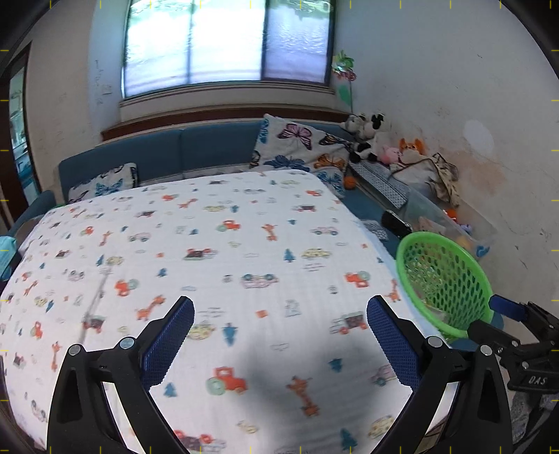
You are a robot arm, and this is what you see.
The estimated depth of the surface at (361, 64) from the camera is 118 cm.
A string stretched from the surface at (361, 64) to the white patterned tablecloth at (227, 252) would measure 177 cm.
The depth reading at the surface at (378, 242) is 40 cm.
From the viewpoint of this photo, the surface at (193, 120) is 128 cm away.
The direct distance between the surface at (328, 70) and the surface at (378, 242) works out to 211 cm.
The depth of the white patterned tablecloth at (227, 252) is 35 cm.
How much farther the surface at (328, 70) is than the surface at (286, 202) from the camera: 114 cm.
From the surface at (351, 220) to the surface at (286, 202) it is 15 cm.
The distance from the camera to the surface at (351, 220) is 45 cm.
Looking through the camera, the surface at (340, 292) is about 30 cm away.
